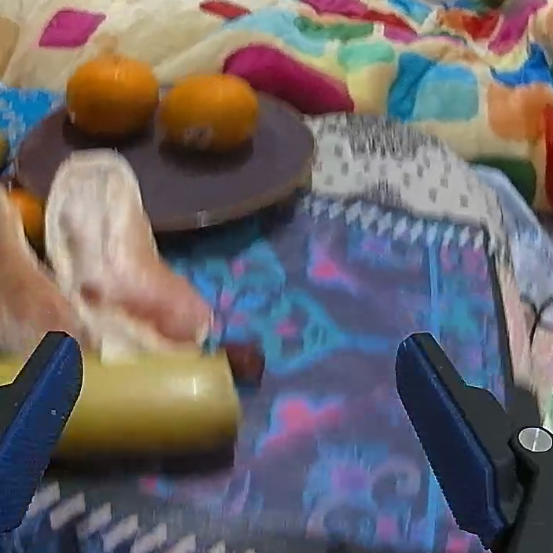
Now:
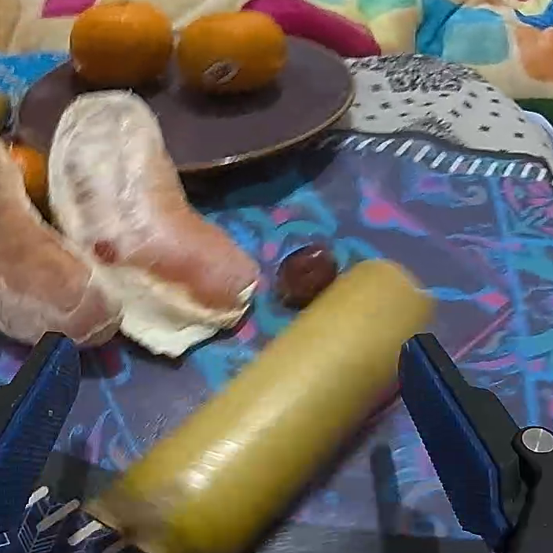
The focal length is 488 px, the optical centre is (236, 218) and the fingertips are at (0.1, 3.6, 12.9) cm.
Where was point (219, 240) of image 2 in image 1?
[184, 289]
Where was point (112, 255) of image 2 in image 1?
[96, 296]
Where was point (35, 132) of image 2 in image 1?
[33, 179]
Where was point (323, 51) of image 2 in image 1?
[293, 115]
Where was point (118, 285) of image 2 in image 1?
[100, 321]
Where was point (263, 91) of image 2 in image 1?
[234, 153]
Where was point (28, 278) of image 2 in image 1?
[25, 310]
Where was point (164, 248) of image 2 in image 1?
[138, 294]
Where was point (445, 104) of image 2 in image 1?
[399, 170]
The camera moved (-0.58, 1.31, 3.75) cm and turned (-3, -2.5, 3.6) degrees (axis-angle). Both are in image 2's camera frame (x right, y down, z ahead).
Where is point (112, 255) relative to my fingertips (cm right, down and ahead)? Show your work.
Match in image 1: (96, 296)
Lens distortion: too large to triangulate
Estimated depth: about 15.9 cm
Right of the camera = (x - centre x) * depth / focal length = (112 - 236) * 15.9 / 488 = -4.0 cm
Down from the camera = (y - centre y) * depth / focal length = (255 - 218) * 15.9 / 488 = 1.2 cm
Offset = (right, down, depth) - fingertips = (-4.0, 1.2, 15.9) - (0.1, 3.6, 12.9) = (-4.1, -2.4, 3.0) cm
Would the fingertips close on that exact spot? no
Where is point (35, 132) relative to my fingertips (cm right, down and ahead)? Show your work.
Match in image 1: (33, 179)
Lens distortion: too large to triangulate
Estimated depth: about 23.9 cm
Right of the camera: about -10.6 cm
Down from the camera: about -4.5 cm
Offset = (right, down, depth) - fingertips = (-10.6, -4.5, 23.9) - (0.1, 3.6, 12.9) = (-10.7, -8.1, 11.0) cm
Would the fingertips close on that exact spot? no
